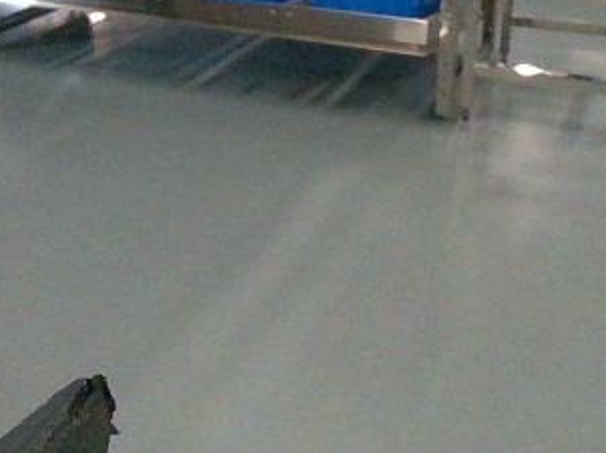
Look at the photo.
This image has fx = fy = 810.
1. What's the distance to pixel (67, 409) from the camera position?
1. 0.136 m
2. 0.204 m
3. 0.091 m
3
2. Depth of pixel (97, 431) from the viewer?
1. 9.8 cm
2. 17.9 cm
1
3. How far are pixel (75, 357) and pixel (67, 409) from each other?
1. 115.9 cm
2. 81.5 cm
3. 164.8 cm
3
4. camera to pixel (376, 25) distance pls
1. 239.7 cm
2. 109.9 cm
1
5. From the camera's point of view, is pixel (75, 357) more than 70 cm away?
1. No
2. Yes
2
